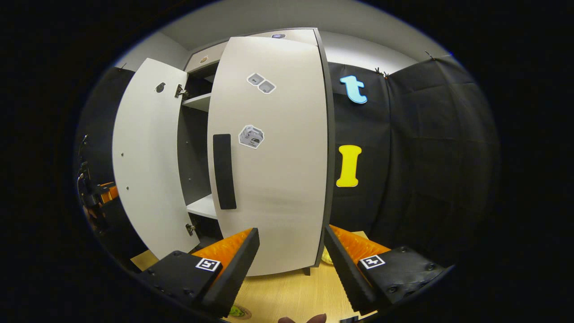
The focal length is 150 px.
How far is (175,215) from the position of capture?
1.099 feet

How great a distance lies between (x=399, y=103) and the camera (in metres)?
0.812

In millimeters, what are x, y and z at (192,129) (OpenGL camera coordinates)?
(-367, 153, -448)

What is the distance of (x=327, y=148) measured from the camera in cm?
33.7

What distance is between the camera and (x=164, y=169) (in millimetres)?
312

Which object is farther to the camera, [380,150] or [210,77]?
[380,150]

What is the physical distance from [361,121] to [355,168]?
417 millimetres

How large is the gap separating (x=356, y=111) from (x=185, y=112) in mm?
1085

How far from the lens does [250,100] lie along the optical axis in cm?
28.2

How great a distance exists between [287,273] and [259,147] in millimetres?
589

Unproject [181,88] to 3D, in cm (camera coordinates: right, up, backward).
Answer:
(-36.5, 29.9, -32.2)

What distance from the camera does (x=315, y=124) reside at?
1.060 feet

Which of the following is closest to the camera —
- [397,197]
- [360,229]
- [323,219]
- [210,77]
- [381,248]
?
[381,248]

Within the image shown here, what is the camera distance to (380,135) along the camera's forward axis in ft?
3.179

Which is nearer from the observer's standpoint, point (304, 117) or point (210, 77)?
point (304, 117)

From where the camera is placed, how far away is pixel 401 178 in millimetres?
842

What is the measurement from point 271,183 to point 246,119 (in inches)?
6.75

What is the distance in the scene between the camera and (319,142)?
0.331 metres

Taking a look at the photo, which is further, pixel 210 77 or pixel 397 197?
pixel 397 197

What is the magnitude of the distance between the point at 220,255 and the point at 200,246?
0.557 m

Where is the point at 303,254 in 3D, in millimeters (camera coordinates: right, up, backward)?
(46, -317, -373)

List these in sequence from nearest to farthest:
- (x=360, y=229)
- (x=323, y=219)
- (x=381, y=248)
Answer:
(x=381, y=248) → (x=323, y=219) → (x=360, y=229)

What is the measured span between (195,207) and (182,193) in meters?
0.075
